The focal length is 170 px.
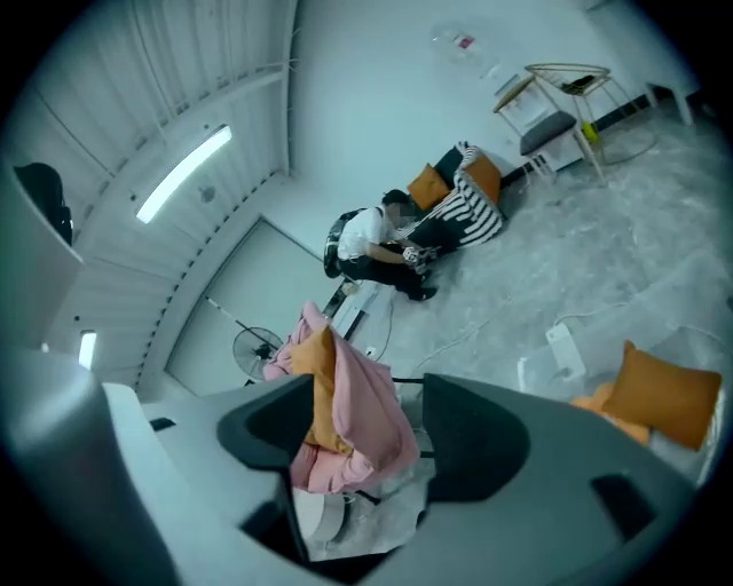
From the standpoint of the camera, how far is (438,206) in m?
1.548

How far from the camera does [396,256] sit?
120.3 cm

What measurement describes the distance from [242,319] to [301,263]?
1440mm

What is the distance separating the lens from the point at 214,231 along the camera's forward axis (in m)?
2.264

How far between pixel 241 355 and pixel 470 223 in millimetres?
2859

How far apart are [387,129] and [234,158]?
2037 mm

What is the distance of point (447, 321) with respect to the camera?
3.737ft

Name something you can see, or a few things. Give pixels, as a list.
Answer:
- storage bin [537, 373]

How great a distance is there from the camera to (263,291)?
2.728m

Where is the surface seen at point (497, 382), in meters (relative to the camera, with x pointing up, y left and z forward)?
(-0.410, -0.570, 0.589)

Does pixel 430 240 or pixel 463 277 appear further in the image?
pixel 430 240

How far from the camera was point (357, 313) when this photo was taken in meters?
2.918

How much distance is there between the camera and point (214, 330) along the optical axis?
2.370 metres

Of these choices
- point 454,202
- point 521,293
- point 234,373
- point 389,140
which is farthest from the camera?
point 234,373

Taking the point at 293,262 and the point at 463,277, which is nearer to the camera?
the point at 463,277

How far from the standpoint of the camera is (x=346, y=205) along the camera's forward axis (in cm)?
295.2

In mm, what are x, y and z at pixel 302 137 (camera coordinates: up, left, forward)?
(2266, 953, 2006)

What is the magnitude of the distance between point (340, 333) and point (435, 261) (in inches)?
73.47
